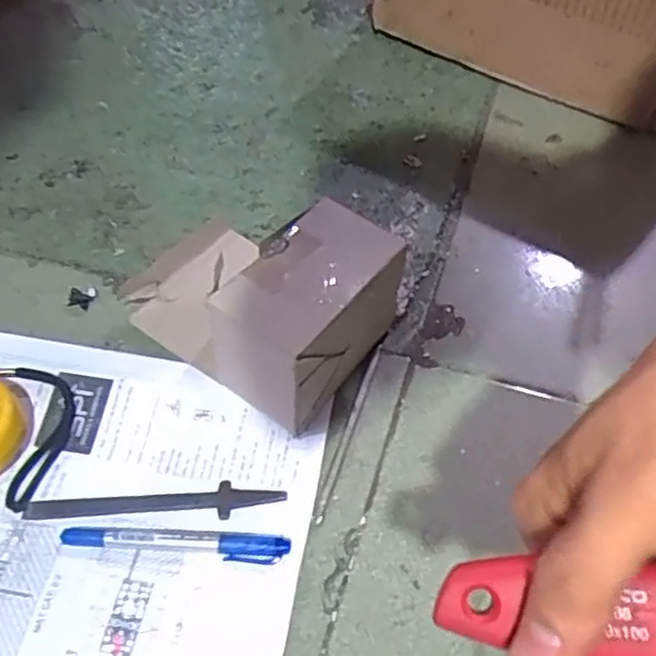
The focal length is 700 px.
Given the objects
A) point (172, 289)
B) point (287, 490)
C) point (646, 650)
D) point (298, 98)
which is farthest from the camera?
point (298, 98)

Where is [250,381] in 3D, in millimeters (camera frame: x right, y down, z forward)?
(-47, 33, 423)

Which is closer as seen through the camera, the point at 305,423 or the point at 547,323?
the point at 305,423

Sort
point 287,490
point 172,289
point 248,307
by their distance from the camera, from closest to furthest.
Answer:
point 248,307 < point 287,490 < point 172,289

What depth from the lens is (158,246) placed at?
1.708 feet

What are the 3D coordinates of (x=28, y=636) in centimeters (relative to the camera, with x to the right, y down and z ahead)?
(-15.7, 16.3, 36.8)

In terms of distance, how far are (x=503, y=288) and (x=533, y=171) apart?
127 millimetres

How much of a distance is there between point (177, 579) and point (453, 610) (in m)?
0.224

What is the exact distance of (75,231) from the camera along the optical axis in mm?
531

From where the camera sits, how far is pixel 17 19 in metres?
0.640

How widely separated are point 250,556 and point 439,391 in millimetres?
163

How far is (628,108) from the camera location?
584mm

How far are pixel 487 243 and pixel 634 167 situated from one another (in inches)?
6.25

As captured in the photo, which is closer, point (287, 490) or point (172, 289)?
point (287, 490)

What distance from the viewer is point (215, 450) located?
0.431 meters

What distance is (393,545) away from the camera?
1.334ft

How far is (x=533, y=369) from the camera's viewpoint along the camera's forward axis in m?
0.474

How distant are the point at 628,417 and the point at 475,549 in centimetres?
22.8

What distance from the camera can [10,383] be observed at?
44.8cm

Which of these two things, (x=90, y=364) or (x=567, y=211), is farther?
(x=567, y=211)

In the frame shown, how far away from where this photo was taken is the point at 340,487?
425 millimetres

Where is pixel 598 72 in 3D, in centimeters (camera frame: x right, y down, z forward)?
(22.3, -21.0, 57.5)
